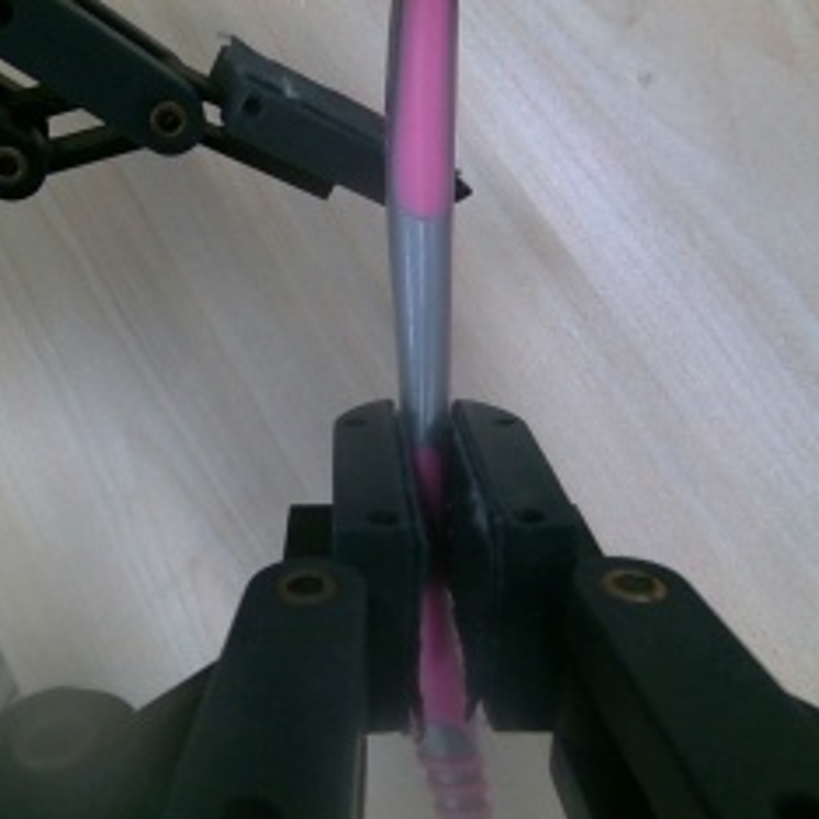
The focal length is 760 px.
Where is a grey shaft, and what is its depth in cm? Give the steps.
Pixel: (414, 236)
Edges: (420, 218), (420, 449)
Apparent size = 449 - 218 = 231 px
Actual size: about 2.7 cm
Depth = focal length * actual size / apparent size = 760 * 2.7 / 231 = 8.9 cm
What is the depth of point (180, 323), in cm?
21.3
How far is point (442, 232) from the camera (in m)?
0.084
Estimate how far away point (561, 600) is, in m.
0.075
